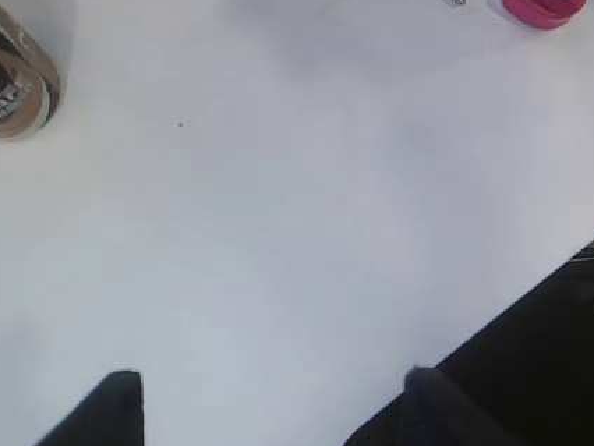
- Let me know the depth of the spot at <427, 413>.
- 10.2 cm
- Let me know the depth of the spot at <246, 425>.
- 37.4 cm
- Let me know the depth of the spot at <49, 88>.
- 36.0 cm
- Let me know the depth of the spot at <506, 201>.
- 39.2 cm
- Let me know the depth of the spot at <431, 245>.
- 38.8 cm
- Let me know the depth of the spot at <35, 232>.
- 37.8 cm
